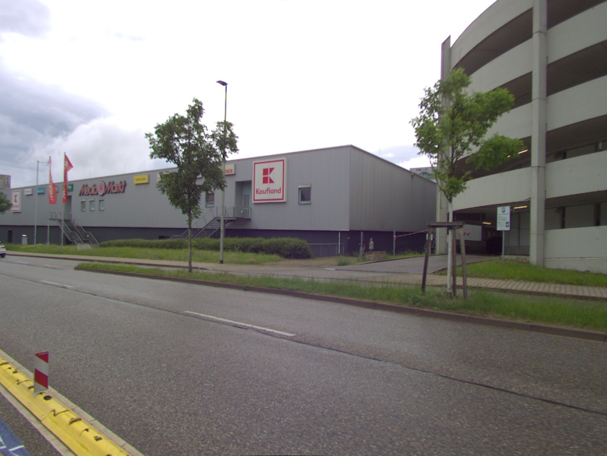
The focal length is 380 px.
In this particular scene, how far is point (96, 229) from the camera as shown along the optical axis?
53.9m

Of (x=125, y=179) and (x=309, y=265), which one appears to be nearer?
(x=309, y=265)

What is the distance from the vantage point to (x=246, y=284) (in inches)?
455

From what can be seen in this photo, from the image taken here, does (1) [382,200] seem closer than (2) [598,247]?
No

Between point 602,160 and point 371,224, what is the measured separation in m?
20.8

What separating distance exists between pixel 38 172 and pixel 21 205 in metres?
34.1

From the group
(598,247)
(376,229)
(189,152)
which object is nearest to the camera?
(189,152)

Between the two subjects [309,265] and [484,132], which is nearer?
[484,132]

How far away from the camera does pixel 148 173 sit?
154ft

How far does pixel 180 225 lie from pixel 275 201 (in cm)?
1442

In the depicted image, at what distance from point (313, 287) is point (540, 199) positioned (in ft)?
40.2

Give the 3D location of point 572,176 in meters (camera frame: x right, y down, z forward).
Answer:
(11.06, -2.05, 16.14)

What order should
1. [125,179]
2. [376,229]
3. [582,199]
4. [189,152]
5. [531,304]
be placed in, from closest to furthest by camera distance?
[531,304] < [189,152] < [582,199] < [376,229] < [125,179]

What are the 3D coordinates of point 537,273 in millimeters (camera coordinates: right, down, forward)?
(8364, 1595, 13985)

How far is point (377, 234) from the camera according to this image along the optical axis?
36910mm

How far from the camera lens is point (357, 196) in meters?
32.9

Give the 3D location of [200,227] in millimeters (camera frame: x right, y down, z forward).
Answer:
(-11411, -8, 41443)

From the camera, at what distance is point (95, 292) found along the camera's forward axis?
35.1ft

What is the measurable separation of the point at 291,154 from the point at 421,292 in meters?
27.5

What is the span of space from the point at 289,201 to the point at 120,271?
2018cm

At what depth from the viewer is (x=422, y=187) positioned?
48.5m

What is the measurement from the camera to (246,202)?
133 feet

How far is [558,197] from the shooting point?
54.7ft
